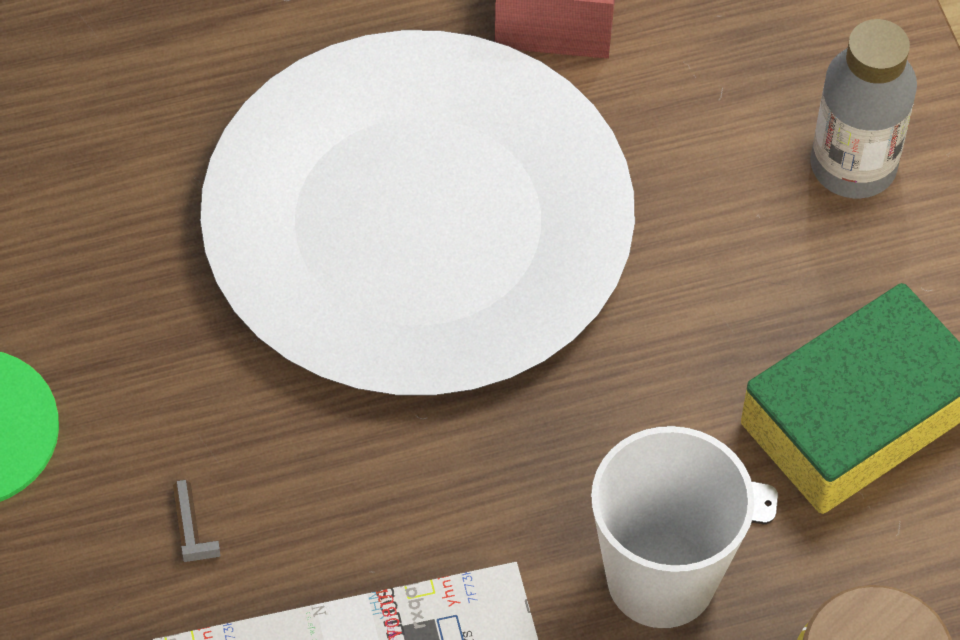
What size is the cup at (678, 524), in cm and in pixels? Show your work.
Physical size ≈ 7.2 cm
Edge pixels: (599, 540), (753, 509)
Size in the image = √((753 - 599)² + (540 - 509)²) = 157 px
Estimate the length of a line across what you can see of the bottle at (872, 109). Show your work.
Physical size ≈ 4.5 cm
Edge pixels: (821, 99), (909, 117)
Size in the image = √((909 - 821)² + (117 - 99)²) = 90 px
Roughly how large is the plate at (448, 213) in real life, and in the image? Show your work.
Physical size ≈ 22.1 cm
Edge pixels: (201, 213), (633, 213)
Size in the image = 633 - 201 = 432 px
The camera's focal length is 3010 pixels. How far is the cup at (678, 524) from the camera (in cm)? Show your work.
Distance from the camera = focal length · physical size / size in the image = 3010 · 7.2 / 157 = 138.0 cm
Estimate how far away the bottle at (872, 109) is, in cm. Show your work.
Distance from the camera = focal length · physical size / size in the image = 3010 · 4.5 / 90 = 150.5 cm
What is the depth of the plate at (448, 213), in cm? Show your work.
Distance from the camera = focal length · physical size / size in the image = 3010 · 22.1 / 432 = 154.0 cm
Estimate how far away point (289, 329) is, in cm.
150.4
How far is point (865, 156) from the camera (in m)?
1.531
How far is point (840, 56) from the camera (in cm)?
150.9
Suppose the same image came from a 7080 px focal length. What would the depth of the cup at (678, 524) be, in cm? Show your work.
Distance from the camera = focal length · physical size / size in the image = 7080 · 7.2 / 157 = 324.7 cm
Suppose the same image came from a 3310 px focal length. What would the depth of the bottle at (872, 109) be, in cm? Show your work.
Distance from the camera = focal length · physical size / size in the image = 3310 · 4.5 / 90 = 165.5 cm
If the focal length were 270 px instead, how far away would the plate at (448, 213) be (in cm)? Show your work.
Distance from the camera = focal length · physical size / size in the image = 270 · 22.1 / 432 = 13.8 cm
